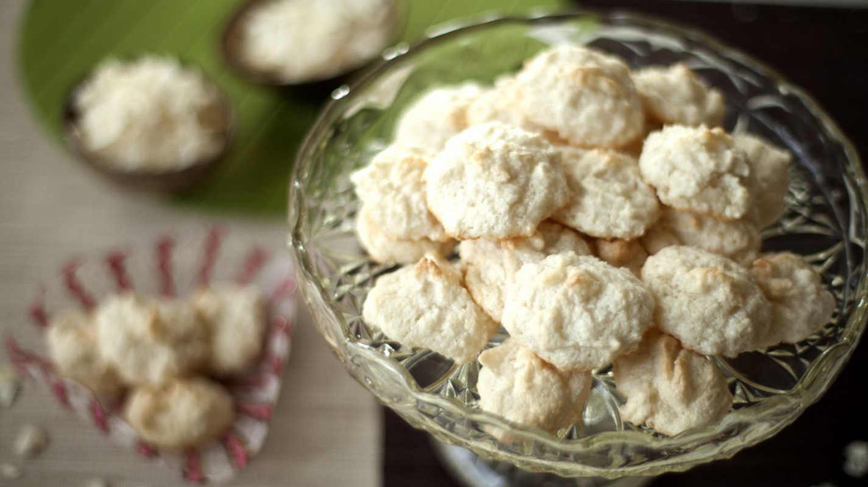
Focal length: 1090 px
(1) I'm about to grab the pile of cookies at (x=584, y=240). How wide is it?
[1] 81 mm
[2] 344 mm
[3] 39 mm
[4] 167 mm
Solution: [4]
(2) Confirm or deny: the white cookie at (x=577, y=311) is wider than 32 mm.
[1] Yes
[2] No
Solution: [1]
(3) Does the width of the bowl of shredded coconut at (x=147, y=122) exceed 200 mm?
[1] No
[2] Yes
Solution: [1]
